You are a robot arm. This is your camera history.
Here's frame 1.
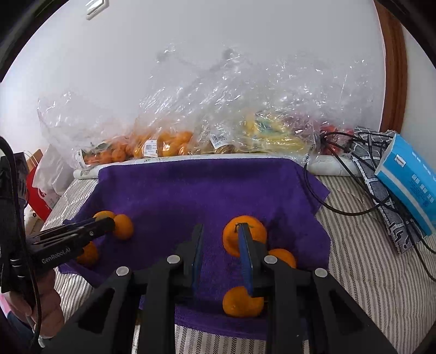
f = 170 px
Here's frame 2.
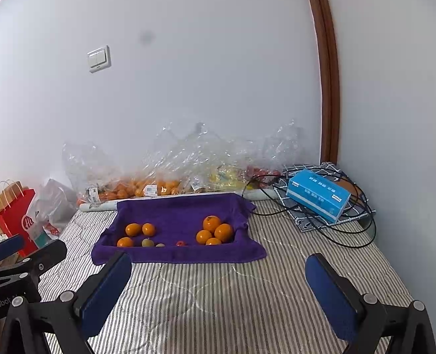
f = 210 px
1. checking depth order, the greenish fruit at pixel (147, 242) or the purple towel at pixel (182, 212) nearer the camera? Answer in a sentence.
For the greenish fruit at pixel (147, 242) versus the purple towel at pixel (182, 212), closer to the camera is the greenish fruit.
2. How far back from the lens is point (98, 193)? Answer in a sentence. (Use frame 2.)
Seen from the camera, point (98, 193) lies at a depth of 59.3 cm.
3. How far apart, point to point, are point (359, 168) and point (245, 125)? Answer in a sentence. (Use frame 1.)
The Euclidean distance from point (359, 168) to point (245, 125) measures 20.5 cm.
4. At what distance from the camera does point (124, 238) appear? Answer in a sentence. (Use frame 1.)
The camera's distance to point (124, 238) comes out to 18.9 cm.
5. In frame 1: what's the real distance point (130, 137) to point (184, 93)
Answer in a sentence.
Between point (130, 137) and point (184, 93), the distance is 19.4 cm.
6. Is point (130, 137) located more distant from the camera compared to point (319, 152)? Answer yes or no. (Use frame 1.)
Yes.
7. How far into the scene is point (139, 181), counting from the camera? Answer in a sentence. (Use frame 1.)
By my estimate, point (139, 181) is 27.6 cm from the camera.
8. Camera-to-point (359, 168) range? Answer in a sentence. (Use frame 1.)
In camera coordinates, point (359, 168) has a depth of 19.5 cm.
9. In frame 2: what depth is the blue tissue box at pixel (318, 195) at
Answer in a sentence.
The blue tissue box at pixel (318, 195) appears at a camera distance of 45.2 cm.
